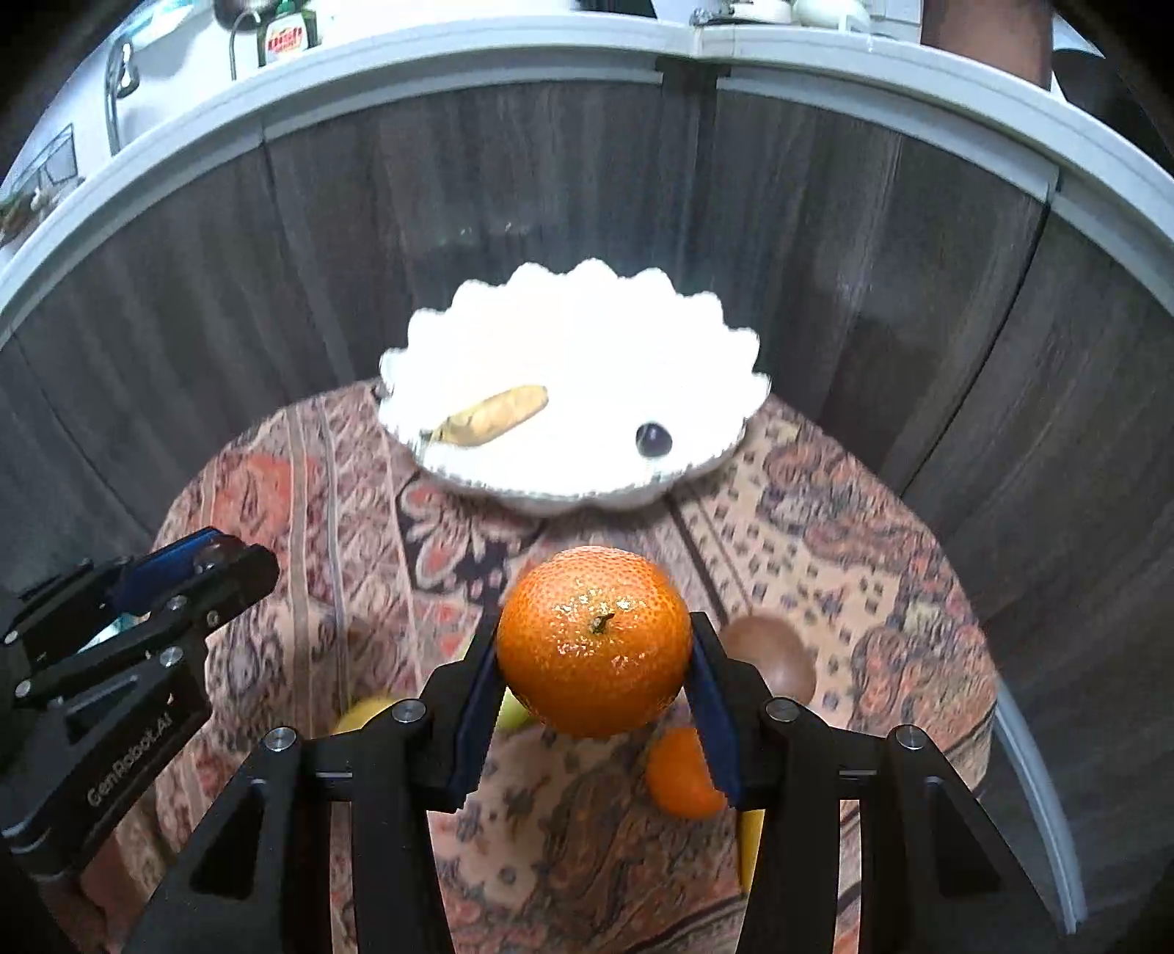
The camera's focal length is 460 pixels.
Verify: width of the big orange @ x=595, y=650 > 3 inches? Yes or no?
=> No.
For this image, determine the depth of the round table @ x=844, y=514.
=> 11.7 inches.
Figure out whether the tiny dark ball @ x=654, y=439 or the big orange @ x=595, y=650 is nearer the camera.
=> The big orange.
